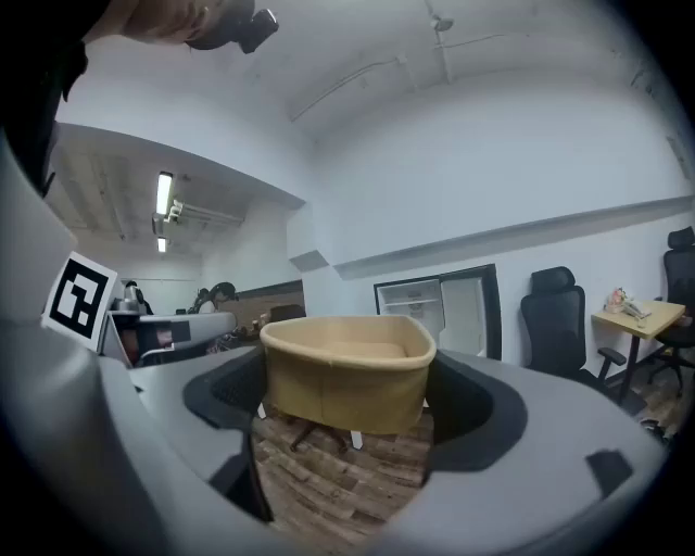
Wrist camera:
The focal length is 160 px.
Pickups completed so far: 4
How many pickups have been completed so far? 4 pickups have been completed so far.
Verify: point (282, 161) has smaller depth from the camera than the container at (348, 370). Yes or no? no
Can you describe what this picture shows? A fisheye view of a white-walled room with office chairs, a small wooden table and an open fridge-like cabinet, with a tan open-topped container between the gripper's jaws in front.
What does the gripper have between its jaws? A tan, open-topped container
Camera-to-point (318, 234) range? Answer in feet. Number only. 4.7
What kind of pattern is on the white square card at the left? A black-and-white blocky marker pattern
